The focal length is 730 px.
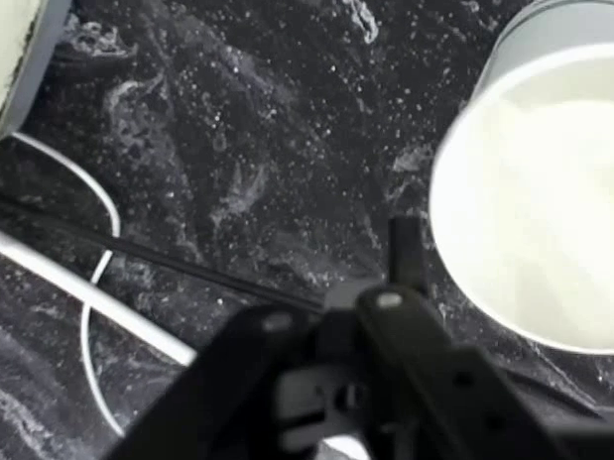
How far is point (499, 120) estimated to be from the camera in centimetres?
25.8

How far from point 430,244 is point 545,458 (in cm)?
23.1

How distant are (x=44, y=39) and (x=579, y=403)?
0.28 meters

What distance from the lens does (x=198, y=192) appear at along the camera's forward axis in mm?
321

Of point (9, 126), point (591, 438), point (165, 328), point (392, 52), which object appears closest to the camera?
point (591, 438)

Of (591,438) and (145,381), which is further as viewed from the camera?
(145,381)

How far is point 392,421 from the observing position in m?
0.11

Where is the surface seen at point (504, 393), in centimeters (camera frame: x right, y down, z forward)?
(2.6, 2.1, 9.4)

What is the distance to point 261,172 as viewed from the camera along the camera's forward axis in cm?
30.8

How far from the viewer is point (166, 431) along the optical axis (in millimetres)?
97

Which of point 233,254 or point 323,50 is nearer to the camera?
point 323,50

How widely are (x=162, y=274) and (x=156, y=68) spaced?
100 mm

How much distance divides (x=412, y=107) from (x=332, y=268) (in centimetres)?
8.4

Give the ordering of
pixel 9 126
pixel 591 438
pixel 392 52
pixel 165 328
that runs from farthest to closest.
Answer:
pixel 165 328
pixel 9 126
pixel 392 52
pixel 591 438

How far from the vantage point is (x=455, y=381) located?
96 millimetres

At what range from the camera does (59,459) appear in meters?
0.44

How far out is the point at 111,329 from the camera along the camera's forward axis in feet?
1.24

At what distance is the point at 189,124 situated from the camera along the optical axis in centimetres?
30.5

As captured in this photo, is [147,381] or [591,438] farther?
[147,381]

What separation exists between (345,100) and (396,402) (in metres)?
0.19

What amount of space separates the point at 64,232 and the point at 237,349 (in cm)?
23.1

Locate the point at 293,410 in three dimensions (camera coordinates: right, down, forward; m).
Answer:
(-0.002, 0.028, 0.117)

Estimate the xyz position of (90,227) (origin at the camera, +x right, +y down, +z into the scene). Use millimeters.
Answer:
(-97, -2, 346)
